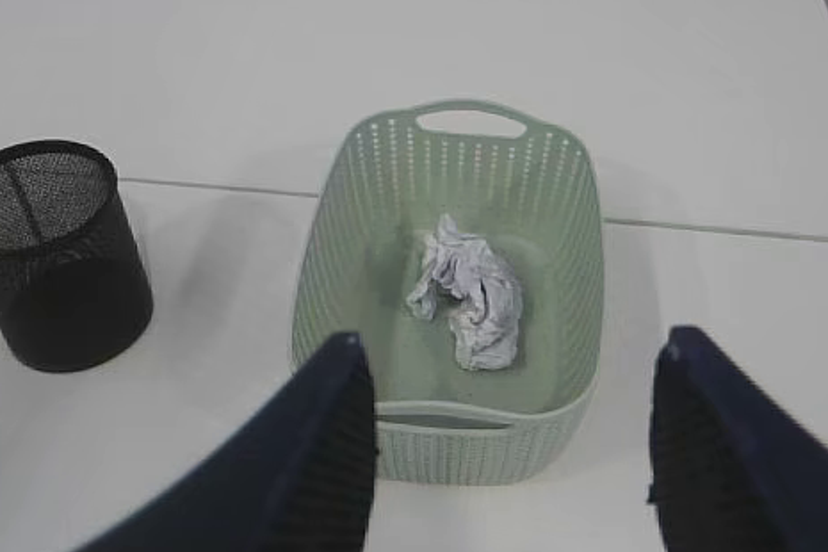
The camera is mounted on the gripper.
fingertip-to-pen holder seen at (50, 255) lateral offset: 0.222 m to the left.
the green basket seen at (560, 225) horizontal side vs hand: Right.
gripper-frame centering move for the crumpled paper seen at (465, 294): 0.020 m to the left, then 0.195 m down.
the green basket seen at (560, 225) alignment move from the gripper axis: 0.039 m to the right, then 0.190 m down.
